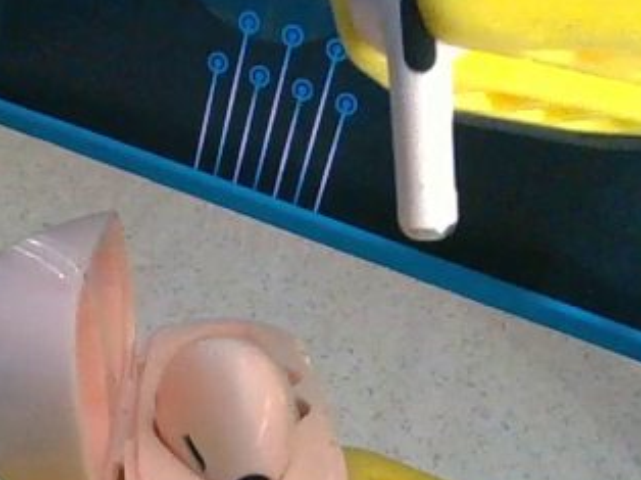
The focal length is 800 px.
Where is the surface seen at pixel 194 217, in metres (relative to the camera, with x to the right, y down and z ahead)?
(-0.095, -0.017, 0.591)

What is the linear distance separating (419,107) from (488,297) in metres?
0.573

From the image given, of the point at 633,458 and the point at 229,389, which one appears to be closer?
the point at 229,389

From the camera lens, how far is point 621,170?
1.929ft

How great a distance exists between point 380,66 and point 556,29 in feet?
0.078

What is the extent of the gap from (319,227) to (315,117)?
9.0cm

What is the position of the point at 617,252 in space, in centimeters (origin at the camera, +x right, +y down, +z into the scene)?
(21.6, 0.8, 61.3)

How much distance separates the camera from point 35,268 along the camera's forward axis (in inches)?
2.76

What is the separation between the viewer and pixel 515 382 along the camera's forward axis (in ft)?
1.694

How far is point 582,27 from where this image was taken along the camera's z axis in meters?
0.069

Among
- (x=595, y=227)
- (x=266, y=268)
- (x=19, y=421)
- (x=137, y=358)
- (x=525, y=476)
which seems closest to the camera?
(x=19, y=421)

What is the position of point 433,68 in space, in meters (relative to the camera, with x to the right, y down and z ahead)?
(0.010, -0.016, 0.076)

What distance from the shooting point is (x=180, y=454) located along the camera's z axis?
2.74 inches

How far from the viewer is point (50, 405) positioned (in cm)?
6.1

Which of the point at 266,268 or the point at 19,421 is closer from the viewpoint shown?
the point at 19,421

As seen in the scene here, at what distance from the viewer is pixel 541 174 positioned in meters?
0.604

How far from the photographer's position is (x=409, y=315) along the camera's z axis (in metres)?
0.553

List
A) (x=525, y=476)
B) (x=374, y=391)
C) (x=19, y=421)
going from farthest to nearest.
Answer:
(x=374, y=391) → (x=525, y=476) → (x=19, y=421)

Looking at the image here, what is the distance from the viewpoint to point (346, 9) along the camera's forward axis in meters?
0.085

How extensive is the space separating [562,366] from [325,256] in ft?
0.576

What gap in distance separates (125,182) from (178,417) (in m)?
0.562

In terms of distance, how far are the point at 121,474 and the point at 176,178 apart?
0.615m

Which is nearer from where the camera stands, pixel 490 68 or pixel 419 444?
pixel 490 68
